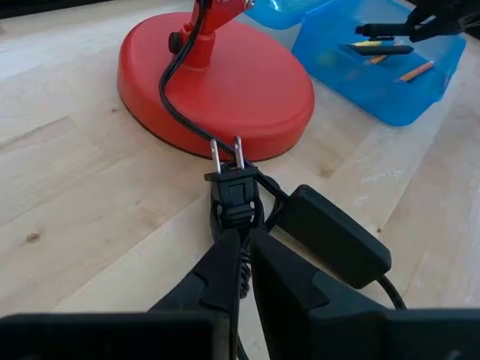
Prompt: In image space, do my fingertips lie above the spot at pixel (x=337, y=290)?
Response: Yes.

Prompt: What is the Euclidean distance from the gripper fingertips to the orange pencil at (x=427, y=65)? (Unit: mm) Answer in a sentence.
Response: The gap from the gripper tips to the orange pencil at (x=427, y=65) is around 378 mm.

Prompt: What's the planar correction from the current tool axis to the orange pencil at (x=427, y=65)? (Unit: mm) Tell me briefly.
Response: Go 234 mm right and 57 mm up.

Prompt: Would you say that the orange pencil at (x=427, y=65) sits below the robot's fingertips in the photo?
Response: No.

